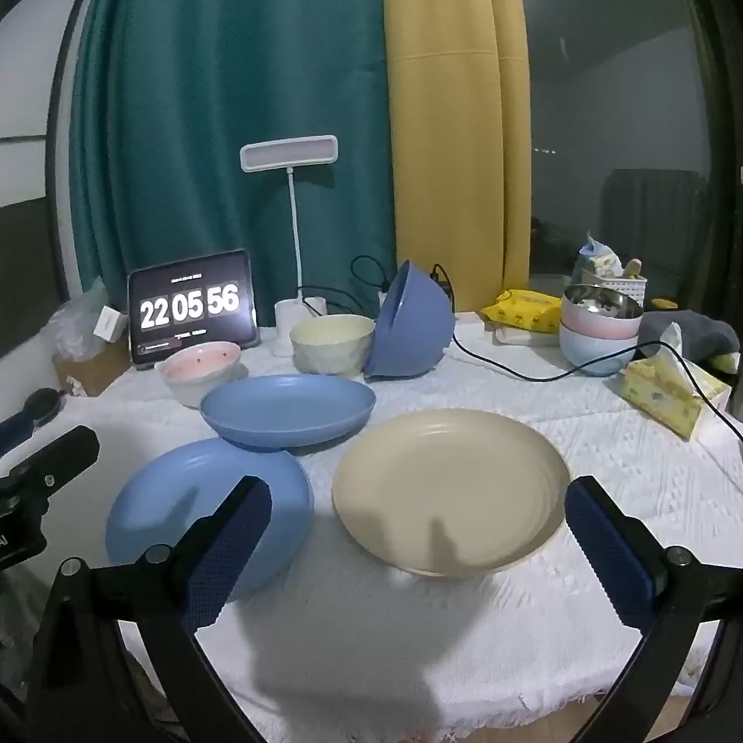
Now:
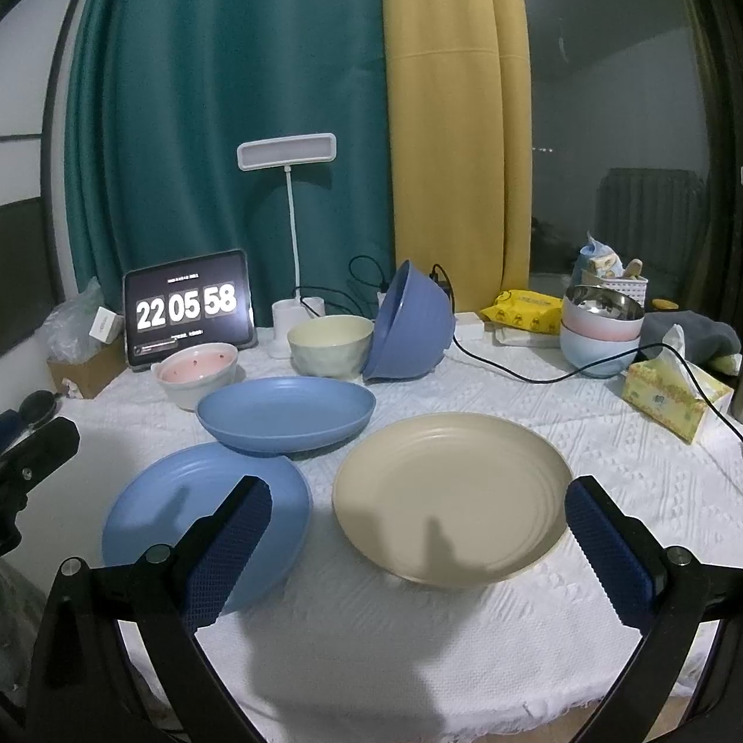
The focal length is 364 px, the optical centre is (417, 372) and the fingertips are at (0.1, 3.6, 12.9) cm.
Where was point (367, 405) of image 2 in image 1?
[368, 401]
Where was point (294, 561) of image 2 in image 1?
[296, 550]
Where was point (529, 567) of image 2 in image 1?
[527, 557]
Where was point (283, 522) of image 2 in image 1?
[285, 515]
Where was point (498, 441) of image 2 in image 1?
[497, 436]
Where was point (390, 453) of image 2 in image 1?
[390, 448]
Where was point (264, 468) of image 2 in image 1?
[266, 463]
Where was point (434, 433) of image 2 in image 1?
[434, 428]
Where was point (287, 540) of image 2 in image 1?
[289, 532]
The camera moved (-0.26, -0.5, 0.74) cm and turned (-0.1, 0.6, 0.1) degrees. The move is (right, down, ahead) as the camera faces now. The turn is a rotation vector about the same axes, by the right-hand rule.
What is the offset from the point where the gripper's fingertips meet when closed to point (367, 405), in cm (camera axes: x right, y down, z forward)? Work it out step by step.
Match in image 1: (368, 401)
Lens distortion: small
Without the rotation = (368, 401) rotated by (0.1, -0.6, -0.1) degrees = (364, 400)
Parallax in y = 400 - 405 = -5 px, too small to triangulate
Depth by eye ≈ 38.9 cm
Right of the camera = (x - centre x) * depth / focal length = (367 - 417) * 38.9 / 364 = -5.3 cm
Down from the camera = (y - centre y) * depth / focal length = (405 - 372) * 38.9 / 364 = 3.5 cm
Offset = (right, down, depth) - fingertips = (-5.3, 3.5, 38.9) - (0.1, 3.6, 12.9) = (-5.4, -0.1, 26.0) cm
If I closed now, would that point be between the fingertips? no
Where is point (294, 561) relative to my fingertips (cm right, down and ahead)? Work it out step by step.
Match in image 1: (296, 550)
Lens distortion: too large to triangulate
Depth by eye ≈ 21.6 cm
Right of the camera ≈ -8.5 cm
Down from the camera ≈ 13.1 cm
Offset = (right, down, depth) - fingertips = (-8.5, 13.1, 21.6) - (0.1, 3.6, 12.9) = (-8.6, 9.5, 8.7) cm
If I closed now, would that point be between the fingertips? no
